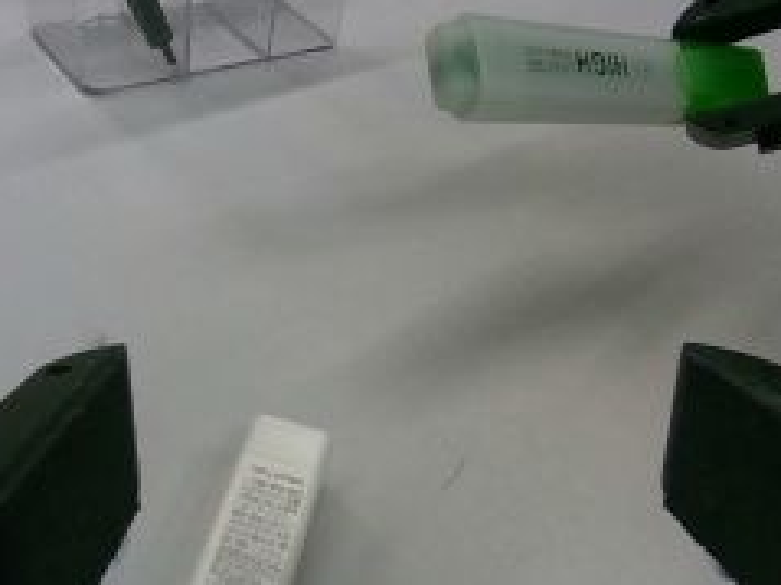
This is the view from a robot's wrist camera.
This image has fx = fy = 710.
Give your best guess for how wide the green-capped highlighter is. -> 0.023 metres
Give your best guess for how wide the bright green cap located at (720, 66) is. -> 0.017 metres
Which one is deeper in the image, the green-capped highlighter or the bright green cap located at (720, 66)? -> the bright green cap
